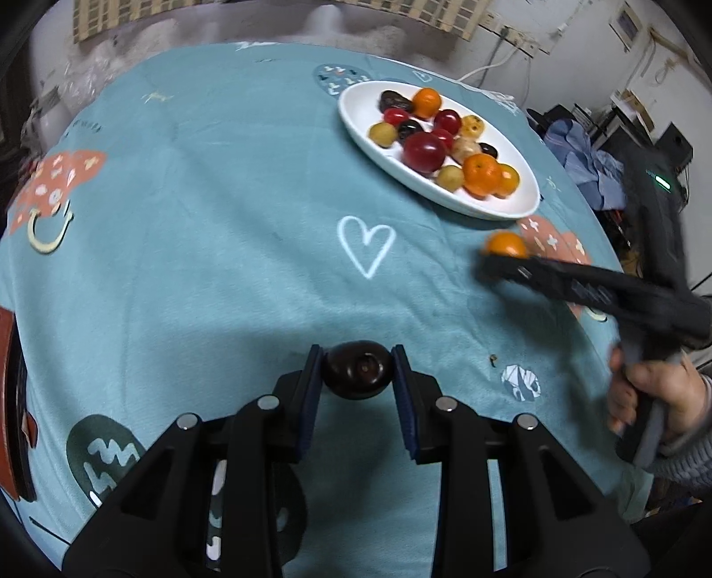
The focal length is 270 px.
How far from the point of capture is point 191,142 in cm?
19.6

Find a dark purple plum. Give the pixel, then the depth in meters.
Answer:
[358,370], 0.105 meters

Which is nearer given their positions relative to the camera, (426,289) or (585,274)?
(585,274)

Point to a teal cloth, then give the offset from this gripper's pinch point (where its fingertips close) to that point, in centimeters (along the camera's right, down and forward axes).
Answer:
(200, 222), offset (-10.8, -7.7, 3.6)

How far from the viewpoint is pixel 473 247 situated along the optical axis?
0.735 feet

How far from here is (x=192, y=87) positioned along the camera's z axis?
0.24 meters

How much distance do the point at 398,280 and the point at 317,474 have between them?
0.14 m

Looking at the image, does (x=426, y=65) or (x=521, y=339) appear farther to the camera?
(x=426, y=65)

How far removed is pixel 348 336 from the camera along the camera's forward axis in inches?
6.37

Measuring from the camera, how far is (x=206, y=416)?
0.387ft

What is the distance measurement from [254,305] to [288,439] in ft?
0.34

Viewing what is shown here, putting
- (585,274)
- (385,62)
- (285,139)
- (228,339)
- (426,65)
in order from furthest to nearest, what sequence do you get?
(426,65), (385,62), (285,139), (228,339), (585,274)

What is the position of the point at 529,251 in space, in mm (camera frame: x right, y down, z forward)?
(183, -33, 246)

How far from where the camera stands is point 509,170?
0.25 meters

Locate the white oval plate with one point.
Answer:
(490, 205)

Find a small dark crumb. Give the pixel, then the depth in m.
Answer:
[493, 359], 0.178 m

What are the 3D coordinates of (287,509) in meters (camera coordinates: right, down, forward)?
(-0.036, 0.118, 0.102)

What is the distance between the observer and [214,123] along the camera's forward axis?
0.22 metres

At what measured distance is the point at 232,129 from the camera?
21.8cm

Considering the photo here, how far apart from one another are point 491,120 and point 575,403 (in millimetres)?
471

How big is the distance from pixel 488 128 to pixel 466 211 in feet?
0.73
